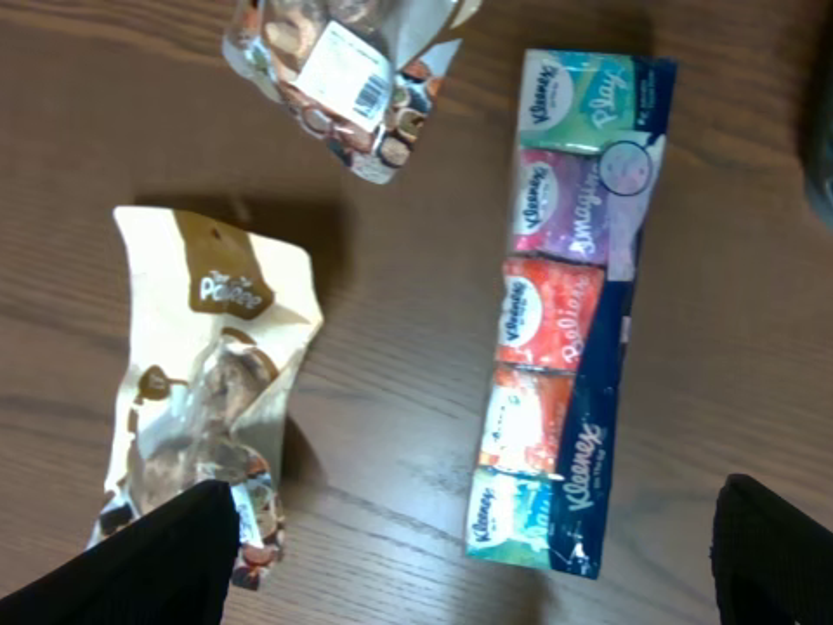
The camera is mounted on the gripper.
With the camera looking straight north, which compass direction, west or east, leads from the crinkled tan pouch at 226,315 toward the mint green packet at 597,96? Answer: East.
From the camera's viewpoint, would 'go left of the crinkled tan pouch' be a good hint for finding the mint green packet at 597,96? Answer: No.
